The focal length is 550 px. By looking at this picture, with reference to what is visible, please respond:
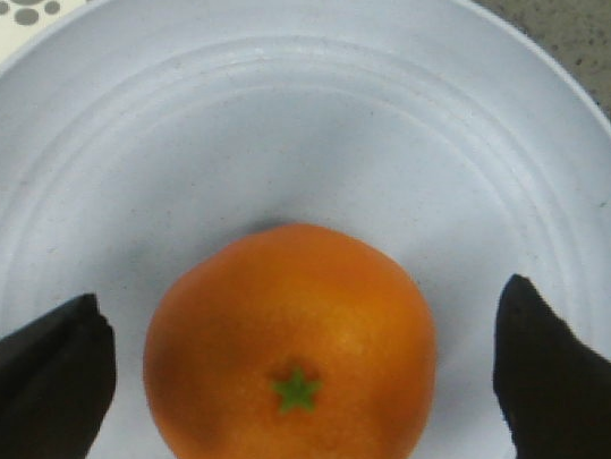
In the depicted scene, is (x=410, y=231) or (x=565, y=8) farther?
(x=565, y=8)

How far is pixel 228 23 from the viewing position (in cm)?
17.7

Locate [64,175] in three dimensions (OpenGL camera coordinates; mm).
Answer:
(-74, 17, -174)

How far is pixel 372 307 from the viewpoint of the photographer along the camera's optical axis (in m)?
0.127

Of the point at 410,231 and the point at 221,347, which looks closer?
the point at 221,347

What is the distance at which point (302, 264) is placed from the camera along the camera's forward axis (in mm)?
129

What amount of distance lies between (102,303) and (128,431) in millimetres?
40

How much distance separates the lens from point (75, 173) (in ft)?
0.579

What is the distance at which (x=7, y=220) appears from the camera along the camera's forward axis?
16.6 centimetres

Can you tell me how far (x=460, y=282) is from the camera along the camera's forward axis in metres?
0.189

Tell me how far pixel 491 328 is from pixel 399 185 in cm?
5.7

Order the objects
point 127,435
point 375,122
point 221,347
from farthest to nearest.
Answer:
point 375,122, point 127,435, point 221,347

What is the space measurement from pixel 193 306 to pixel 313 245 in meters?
0.031

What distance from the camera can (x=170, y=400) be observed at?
127 mm

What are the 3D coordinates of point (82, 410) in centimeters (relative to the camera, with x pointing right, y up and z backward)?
(-3.6, -3.0, -9.3)

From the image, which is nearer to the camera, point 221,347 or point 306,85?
point 221,347

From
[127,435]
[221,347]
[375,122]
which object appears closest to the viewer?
[221,347]

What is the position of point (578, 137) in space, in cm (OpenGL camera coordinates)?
(8.7, 2.9, -17.5)

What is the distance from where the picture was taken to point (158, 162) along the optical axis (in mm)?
186

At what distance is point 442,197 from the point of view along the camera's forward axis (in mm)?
192

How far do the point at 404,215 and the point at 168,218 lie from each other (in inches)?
3.12

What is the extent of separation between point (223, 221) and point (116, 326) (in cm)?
4.7

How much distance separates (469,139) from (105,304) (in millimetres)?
131
